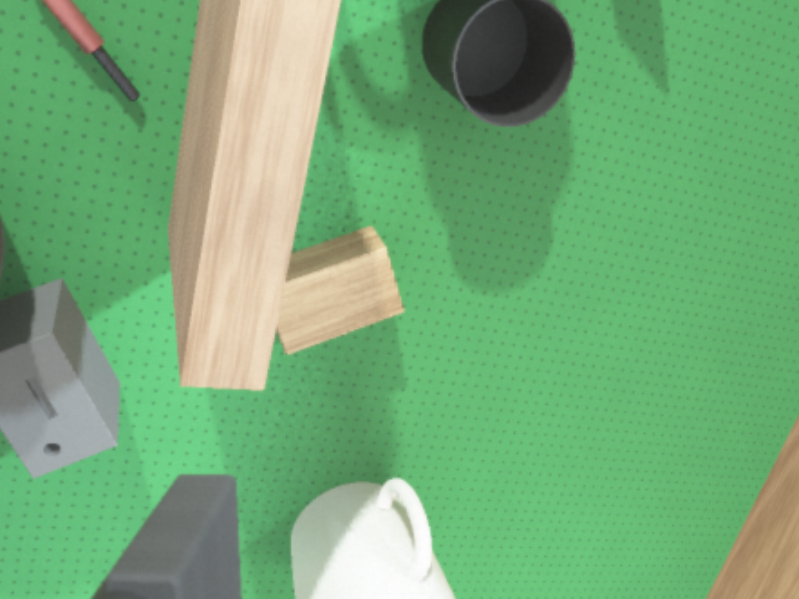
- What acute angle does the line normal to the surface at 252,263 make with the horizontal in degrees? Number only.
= 90
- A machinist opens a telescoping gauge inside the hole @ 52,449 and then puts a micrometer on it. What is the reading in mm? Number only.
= 8
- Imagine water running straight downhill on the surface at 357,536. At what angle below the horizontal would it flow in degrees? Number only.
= 87
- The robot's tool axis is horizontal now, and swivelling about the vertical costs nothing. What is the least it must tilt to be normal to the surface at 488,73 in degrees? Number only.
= 90
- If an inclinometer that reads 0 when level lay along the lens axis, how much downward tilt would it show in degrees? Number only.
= 59
